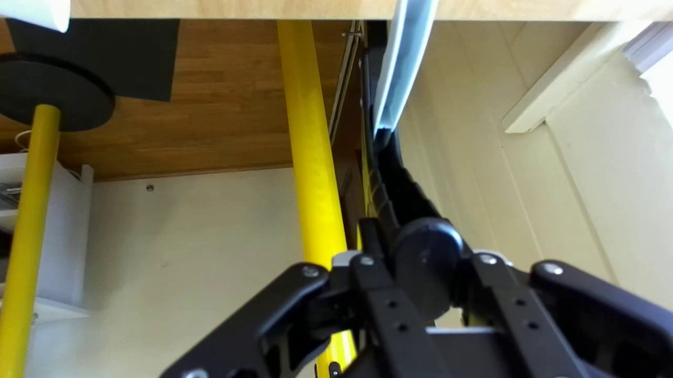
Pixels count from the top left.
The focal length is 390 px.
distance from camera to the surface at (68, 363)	4.8 ft
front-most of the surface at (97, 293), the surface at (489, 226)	the surface at (489, 226)
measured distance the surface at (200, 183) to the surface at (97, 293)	2.1 ft
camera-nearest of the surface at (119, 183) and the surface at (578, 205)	the surface at (578, 205)
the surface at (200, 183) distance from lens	6.2 ft
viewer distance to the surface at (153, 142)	5.3 ft
